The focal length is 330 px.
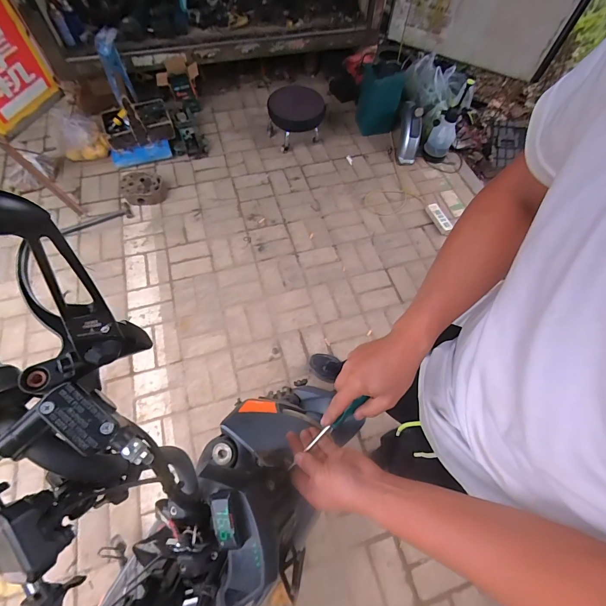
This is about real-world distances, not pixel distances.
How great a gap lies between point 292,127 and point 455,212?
0.971 m

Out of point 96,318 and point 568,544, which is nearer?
point 96,318

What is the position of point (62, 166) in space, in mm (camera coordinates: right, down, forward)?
(-1283, -726, 1752)

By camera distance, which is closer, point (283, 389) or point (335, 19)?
point (283, 389)

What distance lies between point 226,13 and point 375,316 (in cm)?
182.0

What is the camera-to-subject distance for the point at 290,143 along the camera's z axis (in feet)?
6.214

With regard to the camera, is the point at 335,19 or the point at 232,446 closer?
the point at 232,446

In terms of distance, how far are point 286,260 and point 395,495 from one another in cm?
127.1

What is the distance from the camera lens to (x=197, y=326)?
1.394 meters

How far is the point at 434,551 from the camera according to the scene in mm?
314

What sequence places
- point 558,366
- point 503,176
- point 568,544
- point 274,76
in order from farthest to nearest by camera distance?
point 274,76 > point 503,176 > point 568,544 > point 558,366

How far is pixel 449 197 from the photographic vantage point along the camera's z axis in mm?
1777

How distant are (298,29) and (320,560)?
2.435 m

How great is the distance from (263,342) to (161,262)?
622 millimetres

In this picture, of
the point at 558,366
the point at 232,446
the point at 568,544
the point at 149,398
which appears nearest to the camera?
the point at 558,366

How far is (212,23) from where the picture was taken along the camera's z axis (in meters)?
1.757

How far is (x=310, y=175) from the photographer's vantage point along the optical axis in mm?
1806

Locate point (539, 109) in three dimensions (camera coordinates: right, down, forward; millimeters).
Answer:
(230, -188, 319)

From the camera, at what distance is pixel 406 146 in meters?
1.824

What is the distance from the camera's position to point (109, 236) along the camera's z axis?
1570mm

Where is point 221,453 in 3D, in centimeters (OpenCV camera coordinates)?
(-11.6, 21.5, 47.0)

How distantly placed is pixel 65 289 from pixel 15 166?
2.469 ft

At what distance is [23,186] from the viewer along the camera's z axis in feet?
5.485
